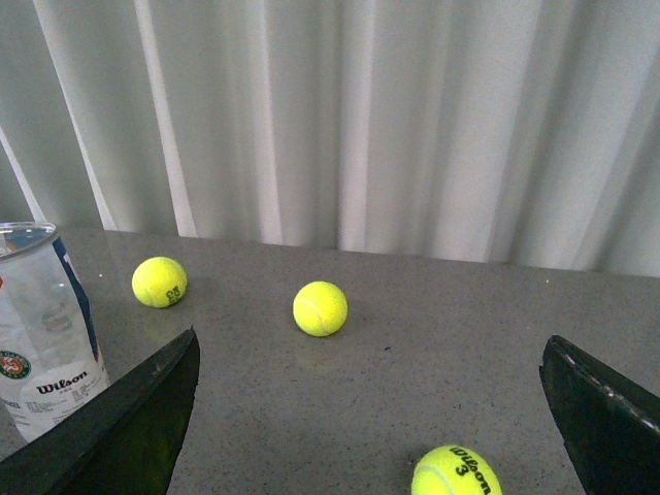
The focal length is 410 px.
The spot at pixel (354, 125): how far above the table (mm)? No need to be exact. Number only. 220
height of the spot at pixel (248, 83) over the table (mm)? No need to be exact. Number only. 272
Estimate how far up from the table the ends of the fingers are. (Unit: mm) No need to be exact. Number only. 283
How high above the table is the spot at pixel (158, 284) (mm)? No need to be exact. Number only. 44
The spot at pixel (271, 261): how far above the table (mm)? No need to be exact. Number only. 0
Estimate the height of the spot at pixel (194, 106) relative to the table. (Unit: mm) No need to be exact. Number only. 237
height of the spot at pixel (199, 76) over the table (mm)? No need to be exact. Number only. 281
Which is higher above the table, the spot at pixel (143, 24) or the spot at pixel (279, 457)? spot at pixel (143, 24)
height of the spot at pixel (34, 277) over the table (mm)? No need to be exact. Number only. 204
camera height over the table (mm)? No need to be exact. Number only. 352
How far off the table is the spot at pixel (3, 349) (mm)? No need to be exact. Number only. 155
